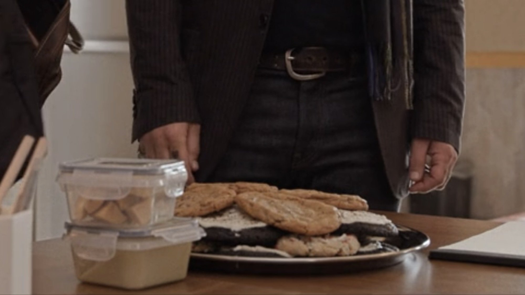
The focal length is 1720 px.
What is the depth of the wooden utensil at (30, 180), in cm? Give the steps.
Edge pixels: (45, 137), (12, 214)
Real size ≈ 10.2 cm
Size in the image = √((45 − 12)² + (214 − 137)²) = 84 px
Distance = focal length × real size / size in the image = 1720 × 10.2 / 84 = 208.9 cm
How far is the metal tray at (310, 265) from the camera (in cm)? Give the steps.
Edge pixels: (190, 268), (431, 240)
Real size ≈ 31.6 cm
Size in the image = √((431 − 190)² + (268 − 240)²) = 243 px
Distance = focal length × real size / size in the image = 1720 × 31.6 / 243 = 223.7 cm
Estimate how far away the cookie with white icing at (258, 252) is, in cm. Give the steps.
Edge pixels: (216, 252), (288, 254)
Real size ≈ 9.5 cm
Size in the image = √((288 − 216)² + (254 − 252)²) = 72 px
Distance = focal length × real size / size in the image = 1720 × 9.5 / 72 = 226.9 cm
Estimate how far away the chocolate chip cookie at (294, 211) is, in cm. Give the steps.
Edge pixels: (235, 200), (341, 224)
Real size ≈ 14.4 cm
Size in the image = √((341 − 235)² + (224 − 200)²) = 109 px
Distance = focal length × real size / size in the image = 1720 × 14.4 / 109 = 227.2 cm
